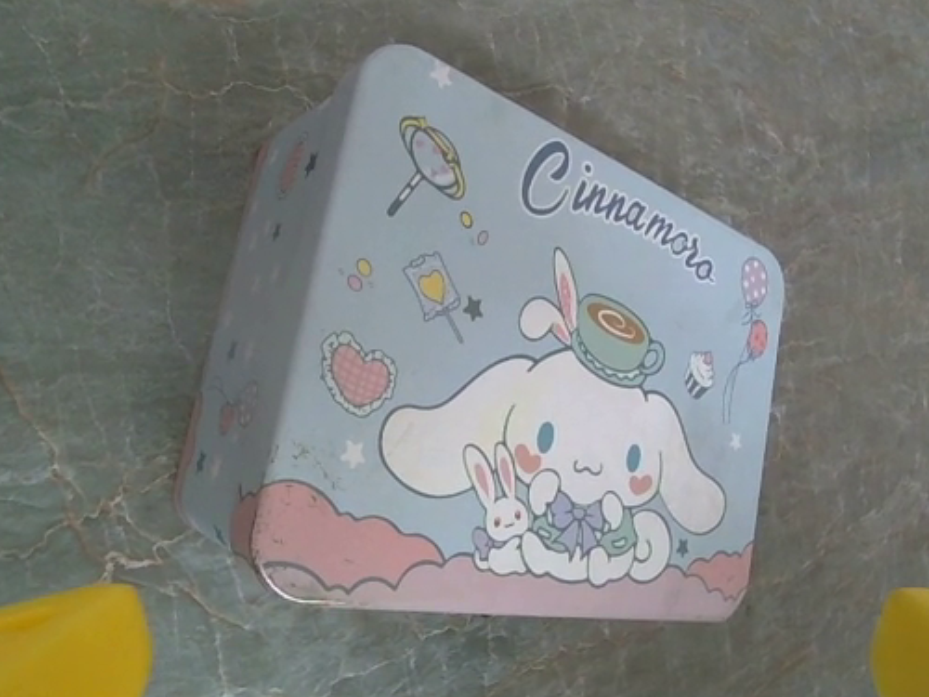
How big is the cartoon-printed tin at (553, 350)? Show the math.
Real size ≈ 18.1 cm
Opposite edges: (222, 306), (771, 379)
Size in pixels = √((771 − 222)² + (379 − 306)²) = 554 px
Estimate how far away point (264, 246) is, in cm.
19.2
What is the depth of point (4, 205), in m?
0.184
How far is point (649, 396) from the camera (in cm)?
21.8
